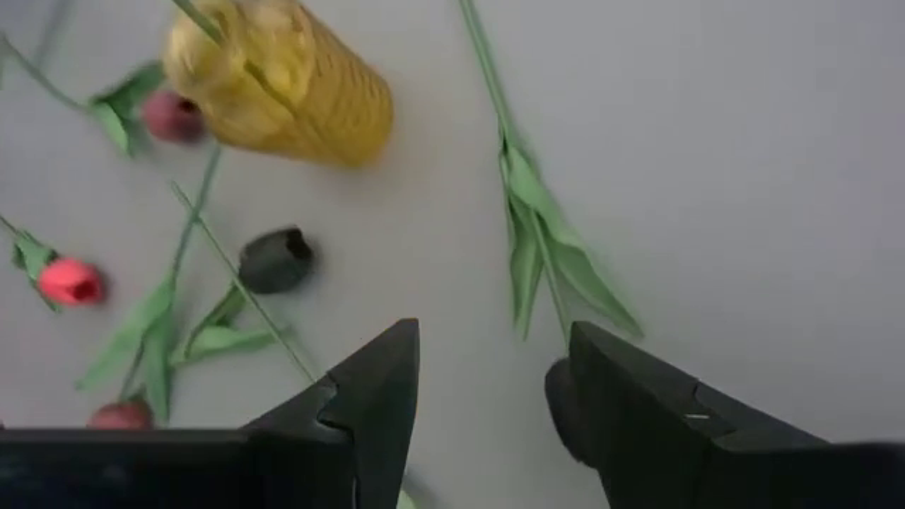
Input: If the yellow vase slides right in the image, does the sideways gap between it and the pink bloom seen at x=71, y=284 get smaller?
[1] yes
[2] no
Output: [2]
Input: Which side edge of the image is the pink bloom close to, left or right?
[1] right
[2] left
Output: [2]
Input: Making a collage where they overlap and the real depth order is kept, which of the yellow vase or the pink bloom goes in front?
[1] the yellow vase
[2] the pink bloom
Output: [1]
Input: If the image is revealed gradually from the bottom up, which of the yellow vase or the pink bloom appears last?
[1] the yellow vase
[2] the pink bloom
Output: [1]
Input: If the robot must leave behind whichever item appears nearer the top of the photo, which of the yellow vase or the pink bloom does it take?
[1] the yellow vase
[2] the pink bloom
Output: [2]
Input: To drag the yellow vase toward the centre of the photo, which way should it be pulled, left or right?
[1] left
[2] right
Output: [2]
